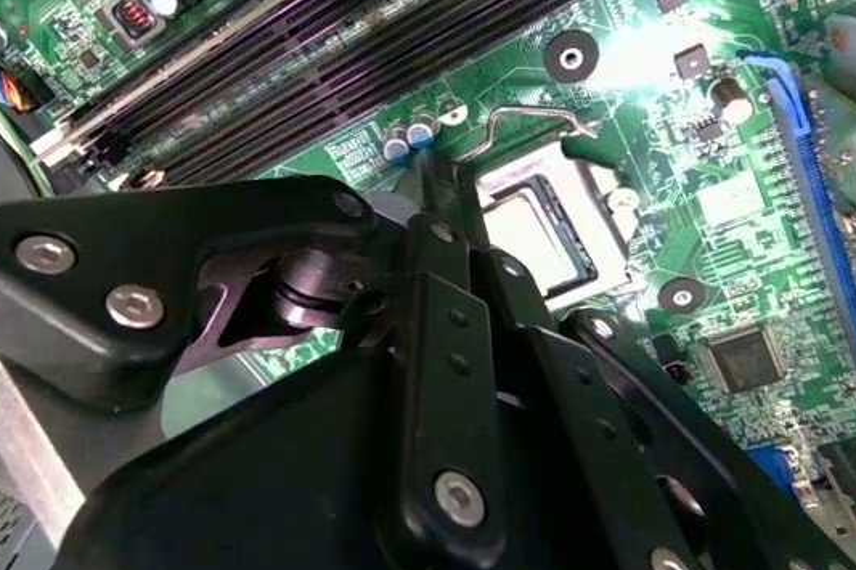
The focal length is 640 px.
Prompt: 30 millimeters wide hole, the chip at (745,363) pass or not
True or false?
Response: True.

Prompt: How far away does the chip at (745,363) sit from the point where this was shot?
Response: 17.8 centimeters.

